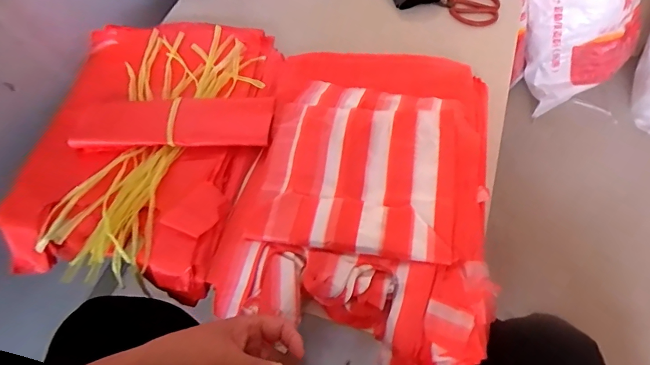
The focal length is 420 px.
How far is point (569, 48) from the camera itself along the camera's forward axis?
108.0cm

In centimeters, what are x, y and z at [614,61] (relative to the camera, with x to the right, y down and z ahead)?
(81.6, -34.0, 108.8)

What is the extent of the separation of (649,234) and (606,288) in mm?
199

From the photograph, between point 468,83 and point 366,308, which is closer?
point 366,308

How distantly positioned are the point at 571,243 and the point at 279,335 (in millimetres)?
1084

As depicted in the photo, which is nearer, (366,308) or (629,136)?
(366,308)

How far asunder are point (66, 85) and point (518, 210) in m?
1.228

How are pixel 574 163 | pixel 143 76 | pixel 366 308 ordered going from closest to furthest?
pixel 366 308, pixel 143 76, pixel 574 163

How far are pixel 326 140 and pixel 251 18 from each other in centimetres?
54.5

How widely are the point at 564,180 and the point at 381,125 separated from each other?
33.05 inches

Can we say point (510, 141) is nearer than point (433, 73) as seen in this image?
No

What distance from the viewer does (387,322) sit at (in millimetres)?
604

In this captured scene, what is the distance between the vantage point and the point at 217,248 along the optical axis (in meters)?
0.709

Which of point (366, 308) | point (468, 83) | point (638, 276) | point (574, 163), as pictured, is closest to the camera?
point (366, 308)

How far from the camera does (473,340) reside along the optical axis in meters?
0.549

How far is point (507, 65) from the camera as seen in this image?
0.804 m

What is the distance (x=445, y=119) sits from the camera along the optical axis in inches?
26.39

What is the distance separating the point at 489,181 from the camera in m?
0.700

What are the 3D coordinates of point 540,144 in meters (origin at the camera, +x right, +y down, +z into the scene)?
(0.674, -0.119, 1.242)

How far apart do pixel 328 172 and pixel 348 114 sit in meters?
0.112

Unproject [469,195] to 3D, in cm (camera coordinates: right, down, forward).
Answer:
(22.9, 2.0, 64.6)

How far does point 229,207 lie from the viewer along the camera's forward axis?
29.57 inches

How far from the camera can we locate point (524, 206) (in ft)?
4.054
